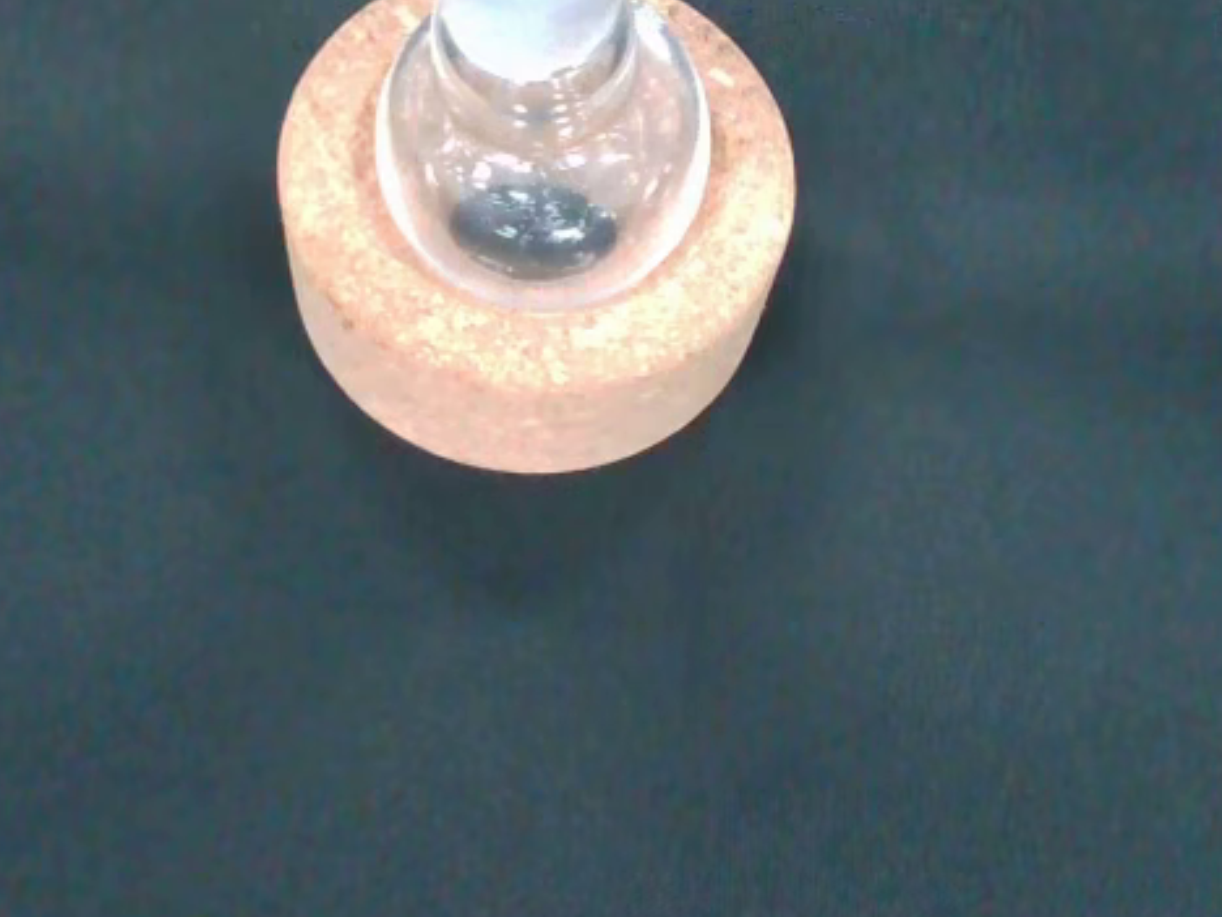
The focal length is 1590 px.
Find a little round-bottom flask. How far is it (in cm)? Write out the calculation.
Position in the image: (539, 118)
Edges: (395, 62), (690, 62)
Size in the image = 690 - 395 = 295 px
Actual size ≈ 4.3 cm
Depth = focal length * actual size / size in the image = 1590 * 4.3 / 295 = 23.2 cm
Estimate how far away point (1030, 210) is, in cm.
28.1
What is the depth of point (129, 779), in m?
0.227
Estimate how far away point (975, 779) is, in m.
0.236
